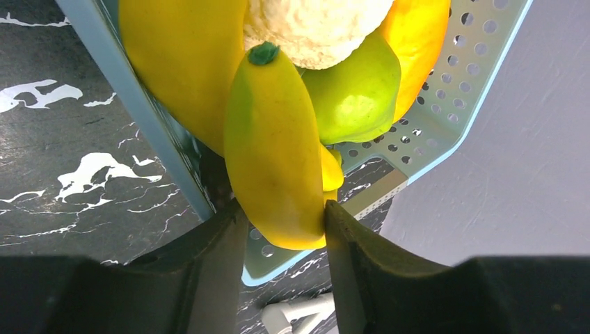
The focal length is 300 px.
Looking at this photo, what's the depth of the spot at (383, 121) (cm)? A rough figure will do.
18 centimeters

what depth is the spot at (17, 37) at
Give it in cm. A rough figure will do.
12 centimeters

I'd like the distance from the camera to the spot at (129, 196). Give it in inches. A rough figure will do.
8 inches

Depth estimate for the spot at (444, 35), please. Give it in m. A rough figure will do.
0.19 meters

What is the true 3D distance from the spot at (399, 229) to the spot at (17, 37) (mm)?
529 millimeters

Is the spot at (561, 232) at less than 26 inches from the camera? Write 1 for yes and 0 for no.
1

